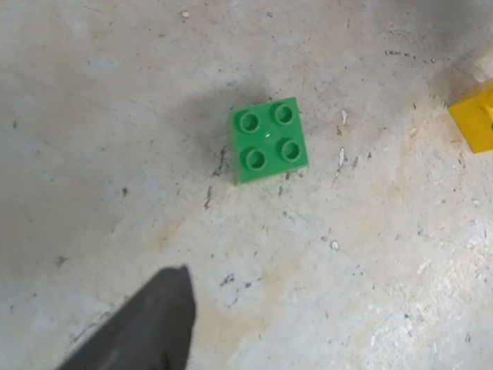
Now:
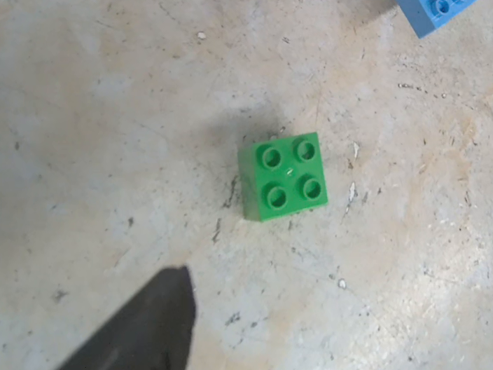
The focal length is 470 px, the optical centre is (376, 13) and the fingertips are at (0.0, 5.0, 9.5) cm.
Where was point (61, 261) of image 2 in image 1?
[60, 230]
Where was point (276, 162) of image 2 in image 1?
[253, 126]
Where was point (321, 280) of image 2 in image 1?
[313, 242]
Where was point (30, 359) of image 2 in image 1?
[35, 318]
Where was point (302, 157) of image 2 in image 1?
[279, 120]
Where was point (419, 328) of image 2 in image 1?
[414, 286]
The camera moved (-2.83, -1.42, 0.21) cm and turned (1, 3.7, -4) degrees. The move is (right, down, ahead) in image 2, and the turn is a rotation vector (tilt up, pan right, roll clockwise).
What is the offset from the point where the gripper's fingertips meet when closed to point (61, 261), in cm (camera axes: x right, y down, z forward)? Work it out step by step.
Match in image 1: (60, 230)
Lens distortion: small
With the camera's turn undone = (60, 230) rotated by (-1, -3.7, 4) degrees = (-5, 226)
Shift in x = -5 − 61 = -66 px
Pixels from centre = -5 − 376 = -381 px
Depth = (focal length × move right − pixels from centre × move ahead) / shift = (470 × (-2.83) − (-381) × 0.21) / (-66) = (-1330.1 − (-80.01)) / (-66) = -1250.09 / (-66) = 18.9 cm
Right of the camera ≈ -12.8 cm
Down from the camera ≈ 9.3 cm
Offset = (right, down, depth) − fingertips = (-12.8, 9.3, 18.9) − (0.0, 5.0, 9.5) = (-12.8, 4.3, 9.4) cm
Between the fingers? no
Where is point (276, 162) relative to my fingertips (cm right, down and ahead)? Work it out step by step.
Match in image 1: (253, 126)
Lens distortion: small
With the camera's turn undone = (253, 126) rotated by (-1, -3.7, 4) degrees = (211, 127)
Shift in x = 211 − 276 = -65 px
Pixels from centre = 211 − 376 = -165 px
Depth = (focal length × move right − pixels from centre × move ahead) / shift = (470 × (-2.83) − (-165) × 0.21) / (-65) = (-1330.1 − (-34.65)) / (-65) = -1295.45 / (-65) = 19.9 cm
Right of the camera ≈ -4.3 cm
Down from the camera ≈ 5.9 cm
Offset = (right, down, depth) − fingertips = (-4.3, 5.9, 19.9) − (0.0, 5.0, 9.5) = (-4.3, 0.9, 10.4) cm
Between the fingers? no
